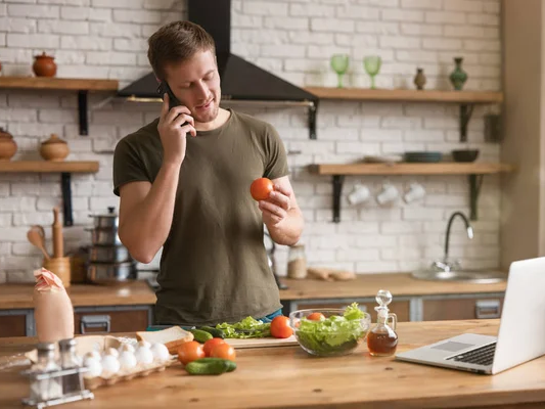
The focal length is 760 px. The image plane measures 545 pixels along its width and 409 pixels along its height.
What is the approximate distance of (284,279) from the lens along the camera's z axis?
13.7ft

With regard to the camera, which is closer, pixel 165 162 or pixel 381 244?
pixel 165 162

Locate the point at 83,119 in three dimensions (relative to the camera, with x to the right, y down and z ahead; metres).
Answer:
(-1.03, -0.47, 4.14)

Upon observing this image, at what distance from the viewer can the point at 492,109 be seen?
4.73 meters

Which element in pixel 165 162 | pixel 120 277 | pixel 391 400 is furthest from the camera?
pixel 120 277

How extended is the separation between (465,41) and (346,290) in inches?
73.5

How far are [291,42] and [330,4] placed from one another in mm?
331

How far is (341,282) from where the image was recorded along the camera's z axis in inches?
162

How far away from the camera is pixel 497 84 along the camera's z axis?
15.5ft

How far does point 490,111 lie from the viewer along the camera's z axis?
4731mm

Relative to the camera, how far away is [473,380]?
1779 millimetres

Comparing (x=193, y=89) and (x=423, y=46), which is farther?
(x=423, y=46)

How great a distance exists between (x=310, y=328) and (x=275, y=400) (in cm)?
35

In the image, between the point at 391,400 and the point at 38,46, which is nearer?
the point at 391,400

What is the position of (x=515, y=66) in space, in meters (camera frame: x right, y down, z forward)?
(1.46, -0.83, 4.52)

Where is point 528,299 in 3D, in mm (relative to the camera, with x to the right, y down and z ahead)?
(642, 237, 1888)

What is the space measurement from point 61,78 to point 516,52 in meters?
2.64

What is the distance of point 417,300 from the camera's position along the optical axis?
3906mm

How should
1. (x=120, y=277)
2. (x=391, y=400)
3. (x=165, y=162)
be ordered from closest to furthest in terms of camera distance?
(x=391, y=400) → (x=165, y=162) → (x=120, y=277)

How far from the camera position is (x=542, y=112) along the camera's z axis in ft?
13.9

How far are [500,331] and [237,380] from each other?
0.64 meters

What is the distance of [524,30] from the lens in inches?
174

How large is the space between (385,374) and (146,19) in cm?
297
